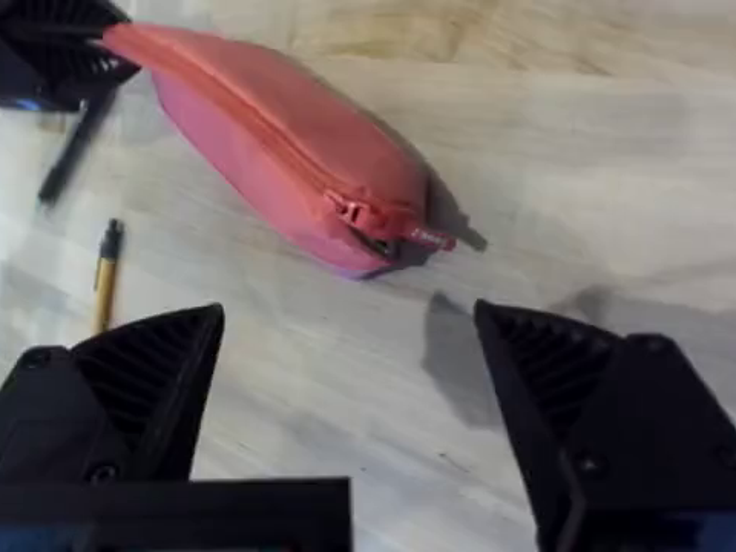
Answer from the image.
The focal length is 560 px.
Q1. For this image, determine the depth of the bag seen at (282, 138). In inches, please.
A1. 10.9 in

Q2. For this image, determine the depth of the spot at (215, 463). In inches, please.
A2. 16.0 in

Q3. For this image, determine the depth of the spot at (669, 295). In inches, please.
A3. 10.7 in

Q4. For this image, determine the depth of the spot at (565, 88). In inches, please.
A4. 11.5 in

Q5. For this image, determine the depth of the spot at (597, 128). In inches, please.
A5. 11.2 in

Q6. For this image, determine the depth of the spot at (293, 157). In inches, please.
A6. 10.7 in

